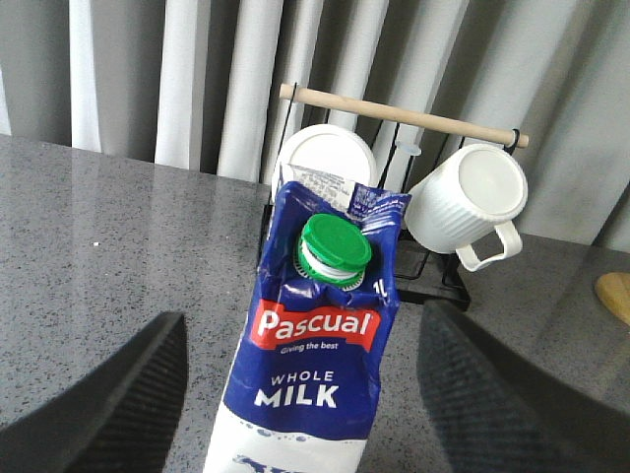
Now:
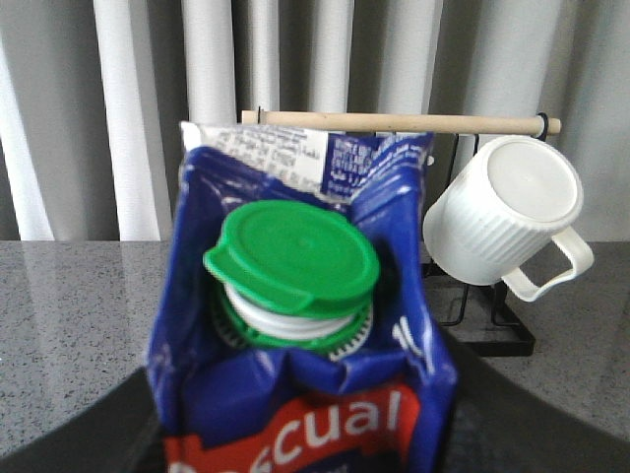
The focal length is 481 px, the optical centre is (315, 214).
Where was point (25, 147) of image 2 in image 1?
[91, 70]
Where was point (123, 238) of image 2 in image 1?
[158, 161]
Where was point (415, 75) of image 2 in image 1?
[428, 71]
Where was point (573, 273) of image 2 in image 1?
[504, 255]
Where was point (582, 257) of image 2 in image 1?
[512, 244]
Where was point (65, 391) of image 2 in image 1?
[115, 271]
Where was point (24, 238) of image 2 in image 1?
[76, 146]
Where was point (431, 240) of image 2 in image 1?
[408, 212]
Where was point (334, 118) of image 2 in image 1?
[352, 103]
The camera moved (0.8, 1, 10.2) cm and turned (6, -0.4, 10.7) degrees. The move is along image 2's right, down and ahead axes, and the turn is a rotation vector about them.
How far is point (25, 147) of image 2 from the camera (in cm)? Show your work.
In image 1: (91, 70)
Lens distortion: small
With the camera's turn undone = (91, 70) rotated by (-6, 0.4, -10.7) degrees = (82, 166)
Shift in x = 82 − 25 = 57 px
Pixels from centre = 82 − 315 = -233 px
Depth = (focal length × move right − pixels from centre × move ahead) ÷ shift = (481 × 0.8 − (-233) × 10.2) ÷ 57 = (384.8 − (-2376.6)) ÷ 57 = 2761.4 ÷ 57 = 48.4 cm
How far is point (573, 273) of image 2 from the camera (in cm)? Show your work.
In image 1: (504, 255)
Lens distortion: small
With the camera's turn undone = (504, 255) rotated by (-6, 0.4, -10.7) degrees = (519, 269)
Shift in x = 519 − 573 = -54 px
Pixels from centre = 519 − 315 = 204 px
Depth = (focal length × move right − pixels from centre × move ahead) ÷ shift = (481 × 0.8 − 204 × 10.2) ÷ (-54) = (384.8 − 2080.8) ÷ (-54) = -1696 ÷ (-54) = 31.4 cm
